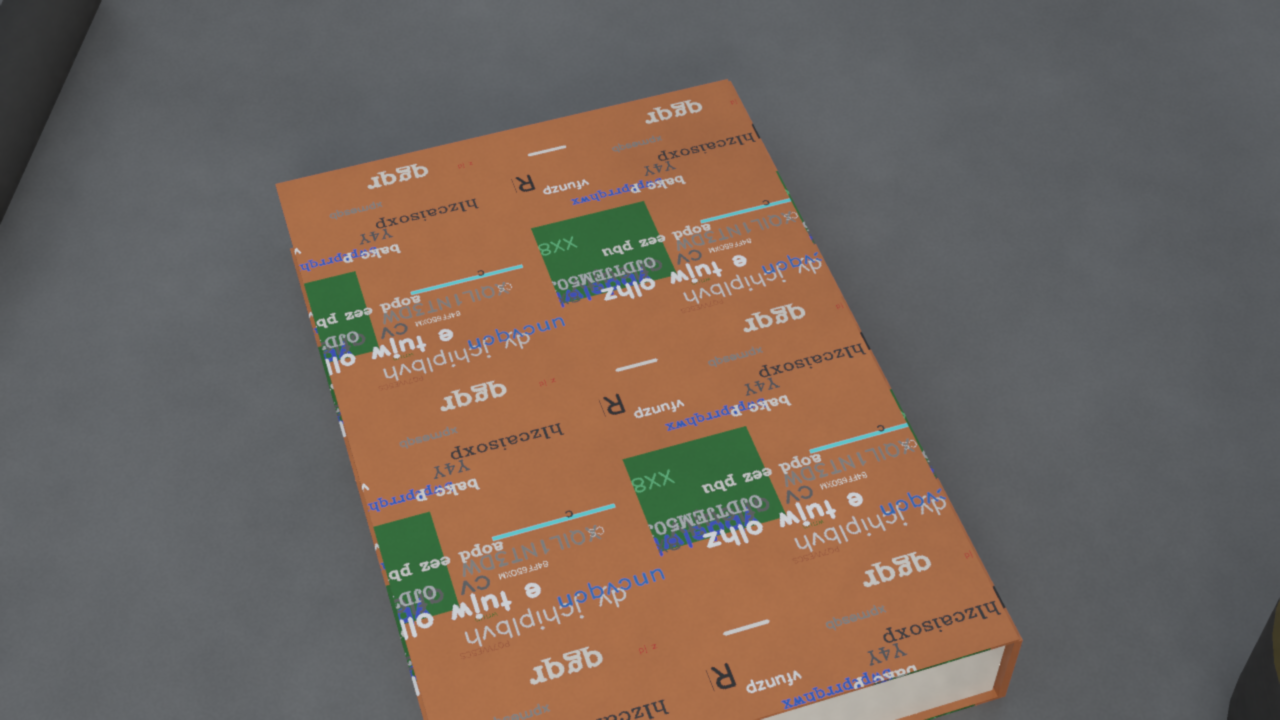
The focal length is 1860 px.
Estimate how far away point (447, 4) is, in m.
0.57
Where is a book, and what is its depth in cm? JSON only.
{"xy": [632, 434], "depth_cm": 43.3}
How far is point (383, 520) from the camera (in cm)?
41.9
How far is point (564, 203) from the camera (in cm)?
48.0
